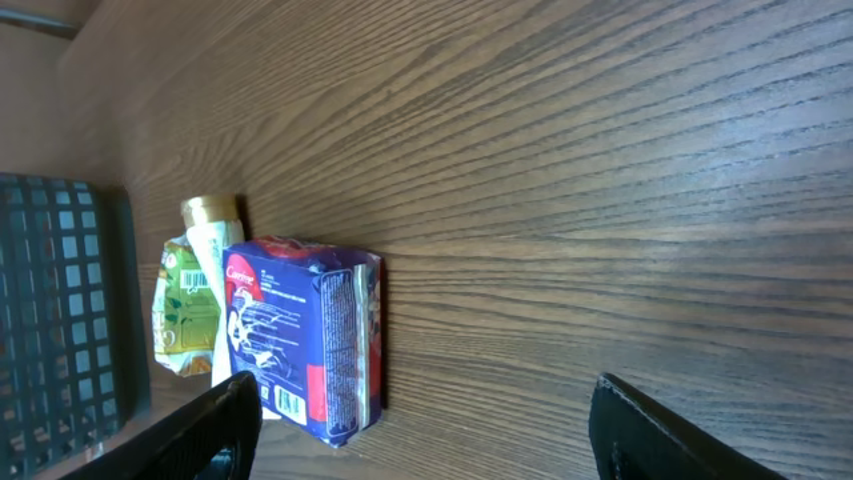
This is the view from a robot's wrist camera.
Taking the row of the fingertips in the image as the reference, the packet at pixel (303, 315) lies above it.
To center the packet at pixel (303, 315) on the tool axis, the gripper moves 0.075 m left and 0.084 m down.
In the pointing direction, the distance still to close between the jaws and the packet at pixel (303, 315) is 0.152 m.
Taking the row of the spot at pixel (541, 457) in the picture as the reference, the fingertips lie above it.
